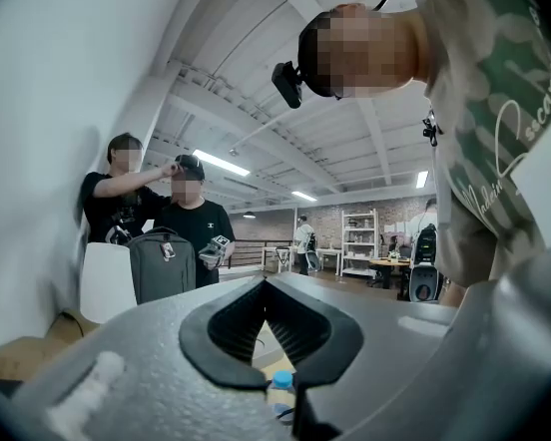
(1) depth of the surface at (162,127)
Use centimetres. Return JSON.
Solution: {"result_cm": 207.1}
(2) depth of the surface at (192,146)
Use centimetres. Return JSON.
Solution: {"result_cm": 281.9}
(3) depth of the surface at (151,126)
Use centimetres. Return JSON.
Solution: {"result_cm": 92.1}
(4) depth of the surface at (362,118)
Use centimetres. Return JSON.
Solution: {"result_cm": 187.3}
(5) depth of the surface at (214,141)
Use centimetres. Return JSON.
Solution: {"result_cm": 267.3}
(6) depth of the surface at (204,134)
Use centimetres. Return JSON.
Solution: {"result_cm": 241.7}
